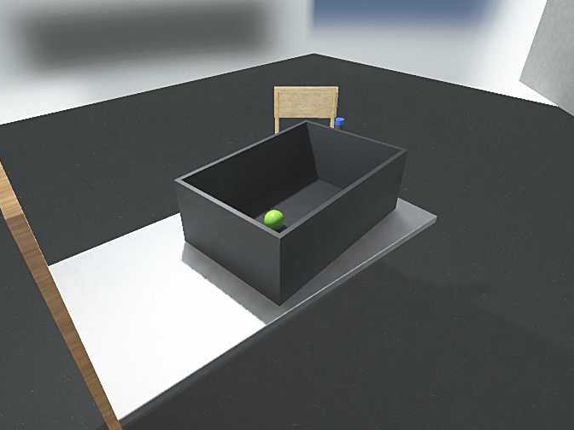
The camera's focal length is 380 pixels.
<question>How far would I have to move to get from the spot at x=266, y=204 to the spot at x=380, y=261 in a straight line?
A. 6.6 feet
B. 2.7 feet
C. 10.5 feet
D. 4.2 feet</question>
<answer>D</answer>
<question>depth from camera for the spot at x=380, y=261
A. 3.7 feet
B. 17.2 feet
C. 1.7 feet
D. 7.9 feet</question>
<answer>D</answer>
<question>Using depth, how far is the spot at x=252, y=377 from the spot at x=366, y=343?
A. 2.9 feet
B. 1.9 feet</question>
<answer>B</answer>
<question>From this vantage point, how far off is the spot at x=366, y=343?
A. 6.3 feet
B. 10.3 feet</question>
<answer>A</answer>
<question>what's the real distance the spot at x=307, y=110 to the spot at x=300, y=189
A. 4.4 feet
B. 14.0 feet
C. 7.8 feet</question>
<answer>A</answer>
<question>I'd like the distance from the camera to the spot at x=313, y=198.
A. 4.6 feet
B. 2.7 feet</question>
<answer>A</answer>
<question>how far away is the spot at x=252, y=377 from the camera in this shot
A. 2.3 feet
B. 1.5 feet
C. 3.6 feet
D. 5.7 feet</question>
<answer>D</answer>
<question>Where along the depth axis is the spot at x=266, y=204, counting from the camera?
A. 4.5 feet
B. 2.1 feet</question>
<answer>A</answer>
